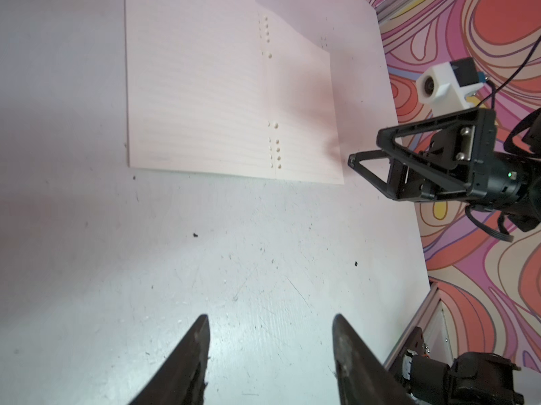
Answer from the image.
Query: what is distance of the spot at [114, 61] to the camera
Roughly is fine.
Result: The spot at [114, 61] sits about 17 cm away.
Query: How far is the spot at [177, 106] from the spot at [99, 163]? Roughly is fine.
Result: 8 cm or so.
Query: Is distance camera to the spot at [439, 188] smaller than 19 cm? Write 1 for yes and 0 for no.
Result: 0
